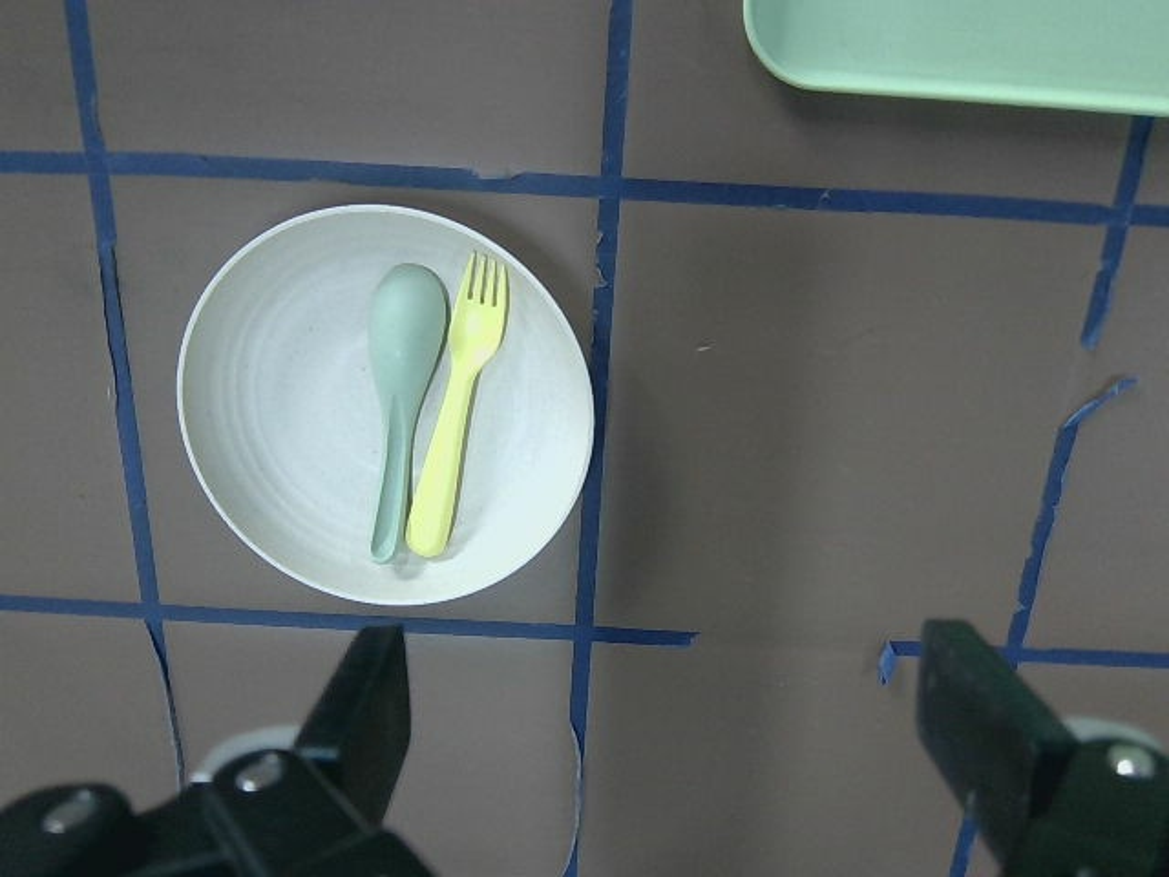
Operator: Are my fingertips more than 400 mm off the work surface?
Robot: no
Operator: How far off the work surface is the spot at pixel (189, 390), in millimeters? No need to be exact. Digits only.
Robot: 27
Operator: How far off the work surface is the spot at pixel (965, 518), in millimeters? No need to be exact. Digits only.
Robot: 0
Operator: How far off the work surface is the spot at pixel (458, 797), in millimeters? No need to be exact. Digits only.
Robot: 0
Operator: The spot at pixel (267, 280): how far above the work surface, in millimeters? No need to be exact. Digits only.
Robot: 17
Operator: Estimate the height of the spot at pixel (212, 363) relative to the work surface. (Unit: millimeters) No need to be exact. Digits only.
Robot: 21
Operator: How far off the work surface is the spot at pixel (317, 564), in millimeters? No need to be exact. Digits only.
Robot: 21
